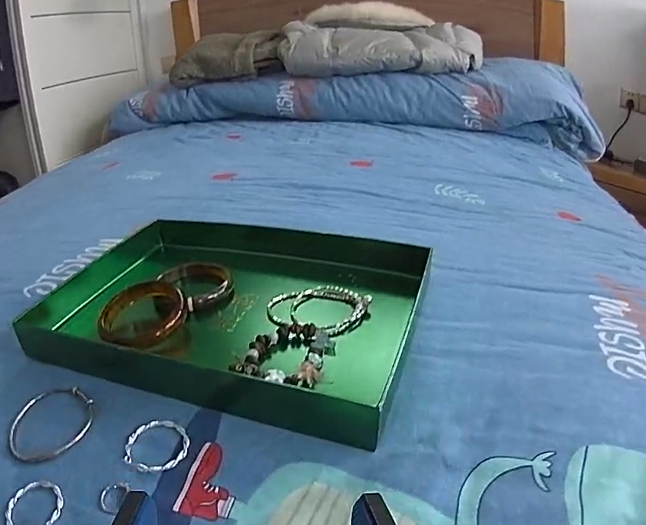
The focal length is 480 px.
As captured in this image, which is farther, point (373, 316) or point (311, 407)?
point (373, 316)

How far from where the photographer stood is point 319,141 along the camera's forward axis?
1.105 m

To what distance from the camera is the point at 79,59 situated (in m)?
1.638

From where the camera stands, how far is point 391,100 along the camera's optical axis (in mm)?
1349

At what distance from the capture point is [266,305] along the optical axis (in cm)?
40.0

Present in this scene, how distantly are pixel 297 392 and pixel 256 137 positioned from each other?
101.1 cm

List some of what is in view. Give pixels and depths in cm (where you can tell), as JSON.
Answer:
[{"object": "blue bed", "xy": [514, 237], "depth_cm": 57.5}, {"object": "beaded bracelet", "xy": [282, 357]}, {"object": "green tray", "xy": [362, 363], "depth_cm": 32.9}, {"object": "large silver bangle", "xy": [52, 424]}]

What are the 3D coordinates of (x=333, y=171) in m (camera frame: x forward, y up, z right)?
(0.832, 0.161, 0.021)

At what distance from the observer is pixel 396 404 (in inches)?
11.52

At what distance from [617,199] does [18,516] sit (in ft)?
5.589

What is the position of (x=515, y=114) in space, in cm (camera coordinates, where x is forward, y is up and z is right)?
(128.2, 45.8, 56.4)

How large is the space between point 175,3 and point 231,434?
2.098 metres

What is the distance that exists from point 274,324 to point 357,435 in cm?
14.0

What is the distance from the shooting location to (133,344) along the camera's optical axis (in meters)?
0.334

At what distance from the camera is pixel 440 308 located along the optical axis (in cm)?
40.2

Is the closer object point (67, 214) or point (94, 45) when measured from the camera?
point (67, 214)

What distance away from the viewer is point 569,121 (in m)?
1.252

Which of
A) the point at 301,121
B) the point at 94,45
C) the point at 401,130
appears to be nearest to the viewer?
the point at 401,130
